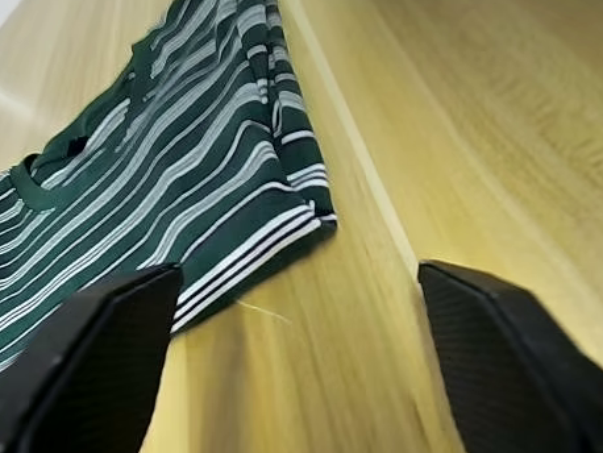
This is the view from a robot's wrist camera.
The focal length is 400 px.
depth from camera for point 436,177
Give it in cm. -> Around 12.7cm.
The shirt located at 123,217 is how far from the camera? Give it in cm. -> I'd say 20.2cm.
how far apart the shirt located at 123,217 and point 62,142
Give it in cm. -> approx 12.9cm
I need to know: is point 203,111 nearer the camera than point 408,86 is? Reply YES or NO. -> NO
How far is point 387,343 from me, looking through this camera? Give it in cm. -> The depth is 11.4cm.
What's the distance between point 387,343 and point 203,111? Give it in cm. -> Straight line: 13.9cm.
